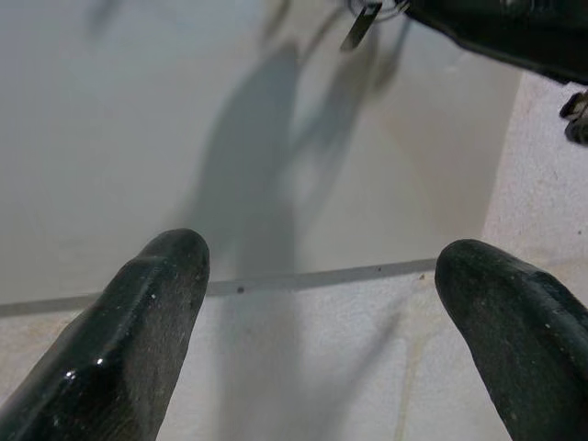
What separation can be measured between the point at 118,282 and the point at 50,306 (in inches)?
5.05

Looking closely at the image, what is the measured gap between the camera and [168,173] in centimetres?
16.2

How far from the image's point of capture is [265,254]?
192 mm

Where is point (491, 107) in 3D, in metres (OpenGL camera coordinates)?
(0.107, 0.061, -0.204)

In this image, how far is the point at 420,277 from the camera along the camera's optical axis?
0.234 meters

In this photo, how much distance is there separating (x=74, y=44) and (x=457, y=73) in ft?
0.560

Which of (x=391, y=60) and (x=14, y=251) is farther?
(x=391, y=60)

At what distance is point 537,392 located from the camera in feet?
0.212

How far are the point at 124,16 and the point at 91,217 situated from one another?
8.0 centimetres

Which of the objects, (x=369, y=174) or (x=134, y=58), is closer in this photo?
(x=134, y=58)

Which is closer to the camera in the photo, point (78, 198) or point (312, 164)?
point (78, 198)

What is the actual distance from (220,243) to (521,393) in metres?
0.139

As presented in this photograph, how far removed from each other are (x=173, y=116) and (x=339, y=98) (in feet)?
0.246

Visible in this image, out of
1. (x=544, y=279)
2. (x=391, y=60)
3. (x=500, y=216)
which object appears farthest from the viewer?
(x=500, y=216)

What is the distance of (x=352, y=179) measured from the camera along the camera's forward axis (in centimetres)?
19.2

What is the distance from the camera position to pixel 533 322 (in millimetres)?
66

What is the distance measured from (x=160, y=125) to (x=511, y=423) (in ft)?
0.491

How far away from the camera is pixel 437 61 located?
7.18 inches

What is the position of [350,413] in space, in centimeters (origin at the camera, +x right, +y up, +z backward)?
(3.7, -13.5, -25.8)

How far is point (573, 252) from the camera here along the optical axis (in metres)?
0.277

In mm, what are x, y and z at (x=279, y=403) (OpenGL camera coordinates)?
(-11, -116, -233)

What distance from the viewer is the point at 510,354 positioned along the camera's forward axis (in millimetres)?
72

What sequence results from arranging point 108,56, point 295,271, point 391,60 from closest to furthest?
point 108,56 → point 391,60 → point 295,271
